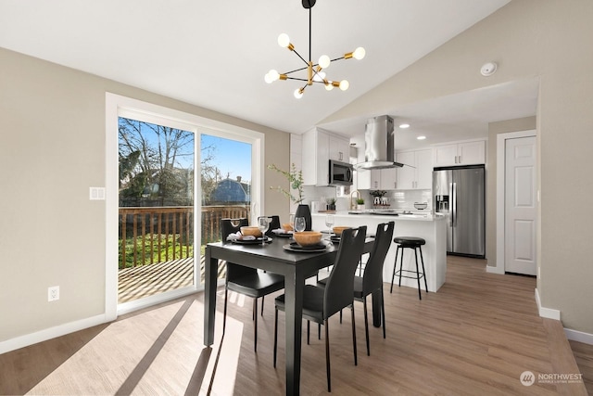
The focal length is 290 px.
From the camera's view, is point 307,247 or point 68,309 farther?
point 68,309

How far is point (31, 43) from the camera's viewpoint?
217cm

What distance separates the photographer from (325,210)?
5258 millimetres

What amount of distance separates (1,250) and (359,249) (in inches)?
104

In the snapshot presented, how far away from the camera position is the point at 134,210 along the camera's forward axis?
3.04 metres

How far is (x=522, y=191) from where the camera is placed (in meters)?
4.21

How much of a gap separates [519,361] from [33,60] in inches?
168

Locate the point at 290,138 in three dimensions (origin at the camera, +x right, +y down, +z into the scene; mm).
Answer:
(-99, -973, 4715)

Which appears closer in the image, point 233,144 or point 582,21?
point 582,21

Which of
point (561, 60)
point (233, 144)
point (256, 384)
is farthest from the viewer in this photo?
point (233, 144)

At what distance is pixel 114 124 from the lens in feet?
8.93

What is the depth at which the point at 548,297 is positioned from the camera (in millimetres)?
2666

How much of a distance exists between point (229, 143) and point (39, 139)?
202 cm

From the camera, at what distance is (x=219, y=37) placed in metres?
2.60

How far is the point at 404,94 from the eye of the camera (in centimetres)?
361

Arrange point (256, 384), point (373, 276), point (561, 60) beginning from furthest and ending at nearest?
point (561, 60) > point (373, 276) > point (256, 384)

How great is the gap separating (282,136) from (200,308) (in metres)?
2.77

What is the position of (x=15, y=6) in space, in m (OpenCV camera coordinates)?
(-1.87, -1.27, 1.91)

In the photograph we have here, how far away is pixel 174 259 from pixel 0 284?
1.52 m

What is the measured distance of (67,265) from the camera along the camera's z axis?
245cm

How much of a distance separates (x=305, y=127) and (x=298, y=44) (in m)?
1.75

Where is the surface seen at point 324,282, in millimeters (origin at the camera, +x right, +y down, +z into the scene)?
(232, 694, 2363)
